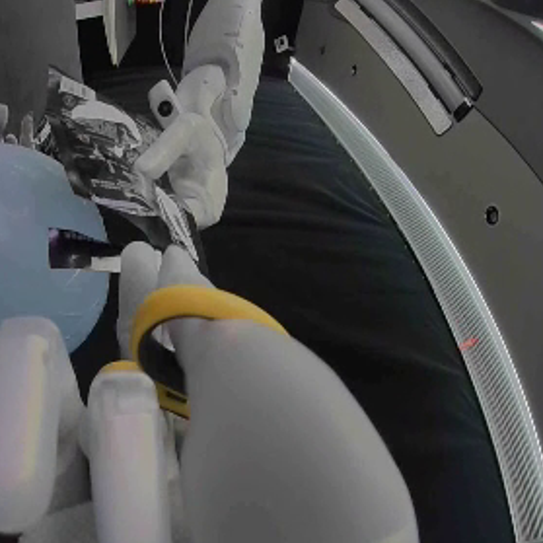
depth to pixel (444,218) (m): 1.37
closer: pixel (343,189) or pixel (32,253): pixel (32,253)
depth reading for pixel (423,285) (m): 1.40
pixel (390,312) distance to camera (m): 1.20
nearer item, pixel (318,228) vs pixel (290,78): pixel (318,228)
